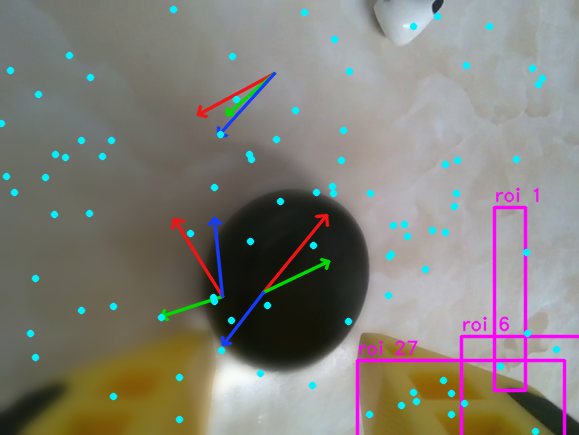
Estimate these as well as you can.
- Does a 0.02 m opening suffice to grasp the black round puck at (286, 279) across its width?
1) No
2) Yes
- 1
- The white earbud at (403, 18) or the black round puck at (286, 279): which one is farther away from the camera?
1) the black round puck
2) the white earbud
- 2
